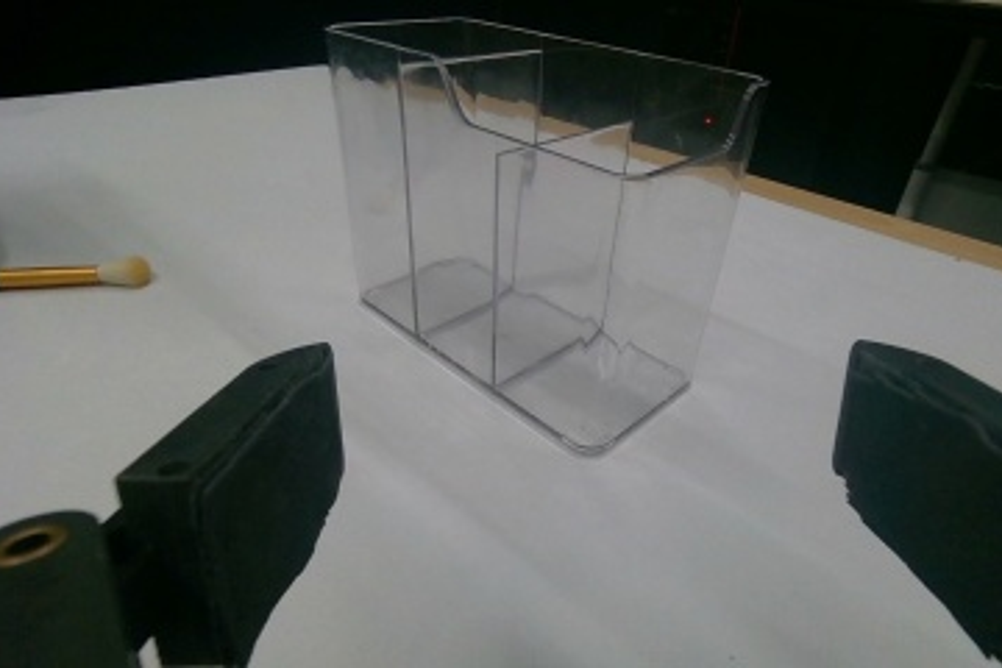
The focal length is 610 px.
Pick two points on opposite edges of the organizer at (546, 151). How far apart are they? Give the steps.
Real size ≈ 11.7 cm
Edge pixels: (481, 382), (550, 38)
Size in the image = √((550 - 481)² + (382 - 38)²) = 351 px
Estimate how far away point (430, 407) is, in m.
0.194
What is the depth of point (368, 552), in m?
0.148
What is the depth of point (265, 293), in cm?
24.5
